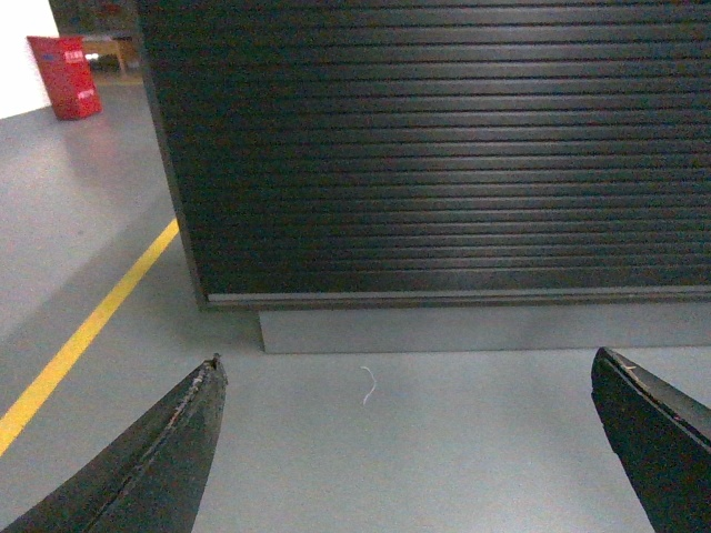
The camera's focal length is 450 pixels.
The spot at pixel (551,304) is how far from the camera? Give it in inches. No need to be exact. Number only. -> 35
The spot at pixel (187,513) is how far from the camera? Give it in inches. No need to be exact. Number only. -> 3
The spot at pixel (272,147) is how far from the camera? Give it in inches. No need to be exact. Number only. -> 27
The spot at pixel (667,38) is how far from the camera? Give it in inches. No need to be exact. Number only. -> 25
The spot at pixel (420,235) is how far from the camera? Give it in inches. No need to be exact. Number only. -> 30
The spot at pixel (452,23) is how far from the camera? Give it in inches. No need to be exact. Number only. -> 25
